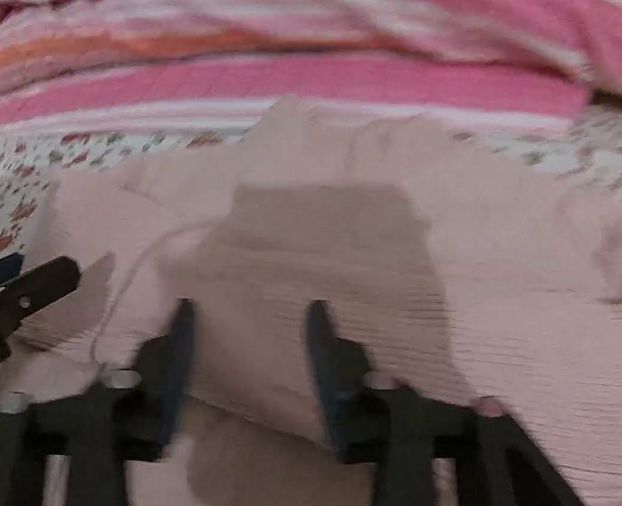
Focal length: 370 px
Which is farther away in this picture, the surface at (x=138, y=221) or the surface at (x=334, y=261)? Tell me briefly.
It would be the surface at (x=138, y=221).

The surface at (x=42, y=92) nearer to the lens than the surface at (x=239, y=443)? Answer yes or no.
No.

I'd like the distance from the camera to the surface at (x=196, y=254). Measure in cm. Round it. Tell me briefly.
That's 20 centimeters.

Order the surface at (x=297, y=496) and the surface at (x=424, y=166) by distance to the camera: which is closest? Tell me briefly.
The surface at (x=297, y=496), it seems.

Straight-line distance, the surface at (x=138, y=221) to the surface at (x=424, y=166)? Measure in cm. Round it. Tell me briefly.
It's about 19 centimeters.

